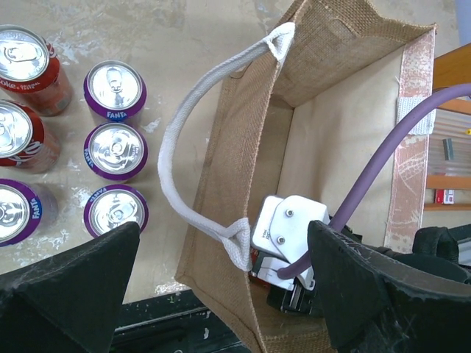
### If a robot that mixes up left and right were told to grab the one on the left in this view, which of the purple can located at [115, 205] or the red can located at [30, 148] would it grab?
The purple can

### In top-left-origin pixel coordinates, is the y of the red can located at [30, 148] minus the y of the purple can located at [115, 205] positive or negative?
Negative

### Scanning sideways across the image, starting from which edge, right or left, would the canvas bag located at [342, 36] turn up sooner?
Right

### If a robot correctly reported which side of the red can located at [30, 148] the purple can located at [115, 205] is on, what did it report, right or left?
Right

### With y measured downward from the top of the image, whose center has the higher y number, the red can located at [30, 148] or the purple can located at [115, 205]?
The purple can

